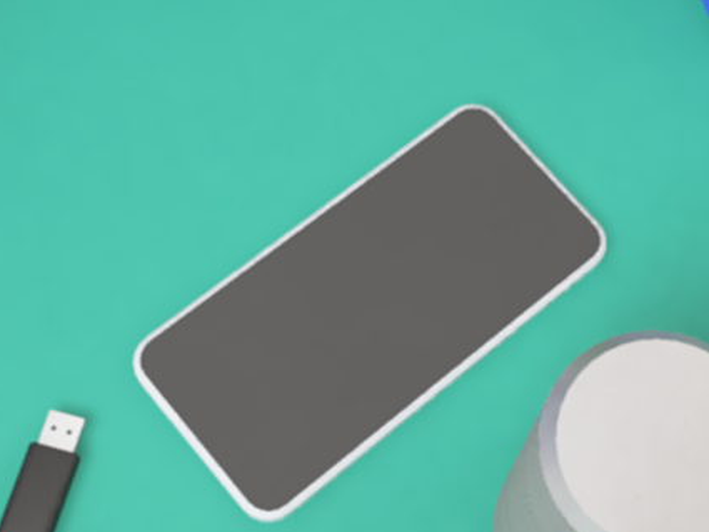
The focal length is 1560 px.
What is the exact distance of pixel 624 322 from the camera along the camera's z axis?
1.818ft

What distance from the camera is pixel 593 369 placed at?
0.420m

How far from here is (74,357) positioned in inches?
21.43

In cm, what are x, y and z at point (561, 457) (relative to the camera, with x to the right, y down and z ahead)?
(5.4, 5.1, 41.1)

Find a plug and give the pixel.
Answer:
(40, 489)

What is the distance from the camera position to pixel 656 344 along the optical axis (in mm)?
423

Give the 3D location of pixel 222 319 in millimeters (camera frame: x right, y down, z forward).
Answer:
(-45, 18, 542)

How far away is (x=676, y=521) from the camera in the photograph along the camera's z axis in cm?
40.5

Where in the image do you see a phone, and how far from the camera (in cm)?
[367, 311], 54.4 cm

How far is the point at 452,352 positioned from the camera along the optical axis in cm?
54.0

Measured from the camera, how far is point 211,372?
535 mm

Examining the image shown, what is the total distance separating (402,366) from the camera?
1.764 feet
